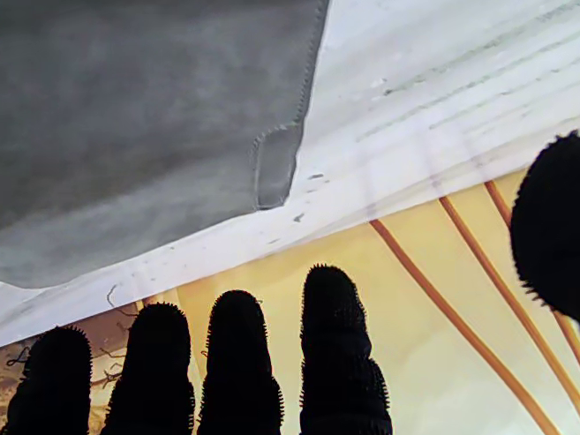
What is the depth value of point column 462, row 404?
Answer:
Looks like 0.465 m.
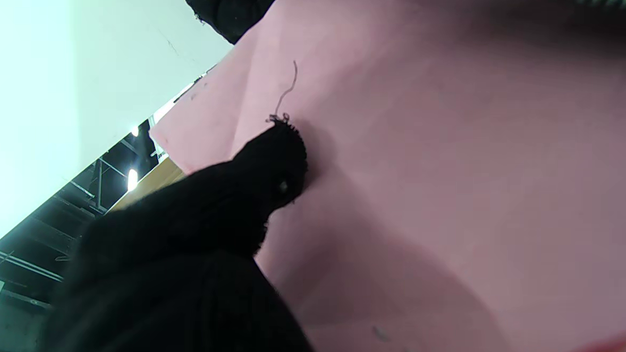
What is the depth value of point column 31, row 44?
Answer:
Looks like 0.816 m.
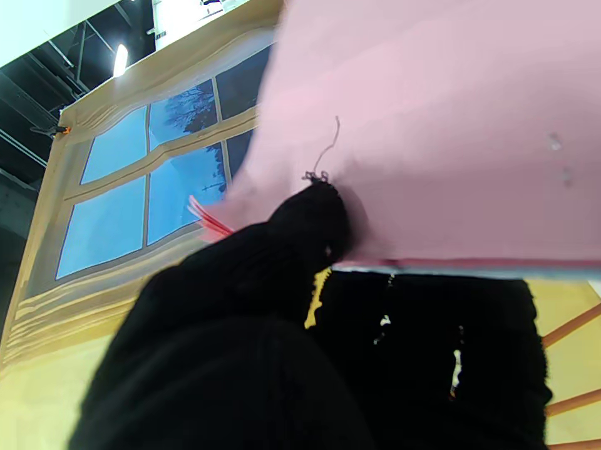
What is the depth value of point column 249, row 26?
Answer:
Looks like 1.021 m.
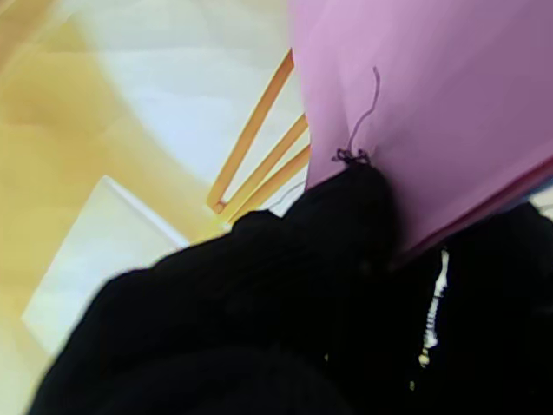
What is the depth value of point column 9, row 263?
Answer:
Looks like 0.478 m.
